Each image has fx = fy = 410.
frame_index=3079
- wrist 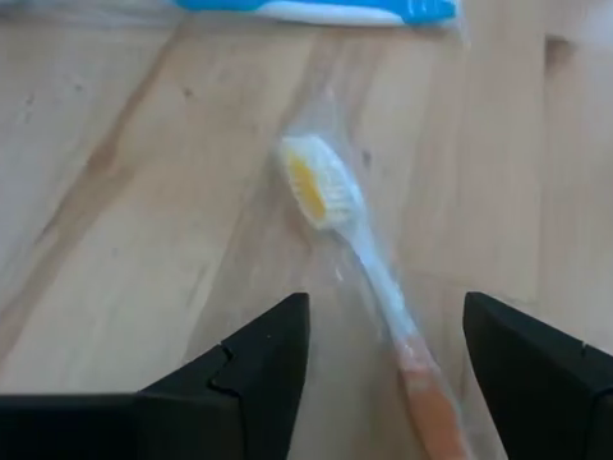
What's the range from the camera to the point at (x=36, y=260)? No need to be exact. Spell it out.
Twelve centimetres

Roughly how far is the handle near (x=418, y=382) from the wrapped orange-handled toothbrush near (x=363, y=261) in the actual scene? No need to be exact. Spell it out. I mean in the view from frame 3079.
Four centimetres

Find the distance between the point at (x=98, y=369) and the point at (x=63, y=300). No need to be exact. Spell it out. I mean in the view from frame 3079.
Two centimetres

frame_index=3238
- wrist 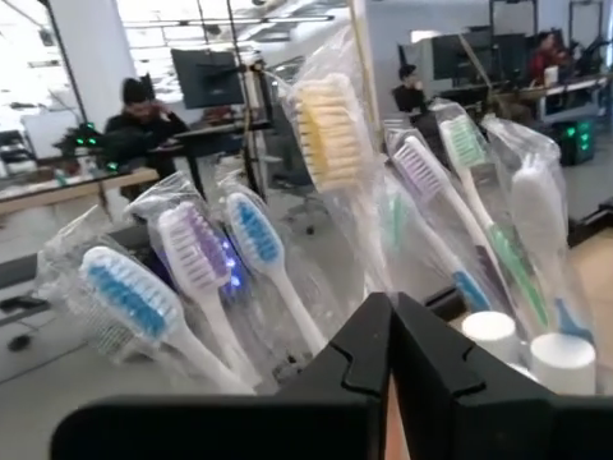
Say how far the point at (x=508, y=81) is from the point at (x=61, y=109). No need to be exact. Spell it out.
Four hundred nineteen centimetres

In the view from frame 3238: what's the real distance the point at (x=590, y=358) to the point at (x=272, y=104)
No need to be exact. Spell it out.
Three hundred one centimetres

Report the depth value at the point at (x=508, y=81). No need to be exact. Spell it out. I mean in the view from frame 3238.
Four hundred nine centimetres

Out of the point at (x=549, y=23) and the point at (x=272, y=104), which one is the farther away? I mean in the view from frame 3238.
The point at (x=549, y=23)

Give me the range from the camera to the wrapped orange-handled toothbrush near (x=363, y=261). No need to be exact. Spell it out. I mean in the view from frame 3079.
Twelve centimetres

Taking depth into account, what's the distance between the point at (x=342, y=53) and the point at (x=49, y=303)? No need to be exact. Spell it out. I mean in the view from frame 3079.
Thirteen centimetres

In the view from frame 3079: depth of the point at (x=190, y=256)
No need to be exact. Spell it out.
Twelve centimetres

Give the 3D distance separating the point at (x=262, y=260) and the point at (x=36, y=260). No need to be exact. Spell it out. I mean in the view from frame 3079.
Six centimetres

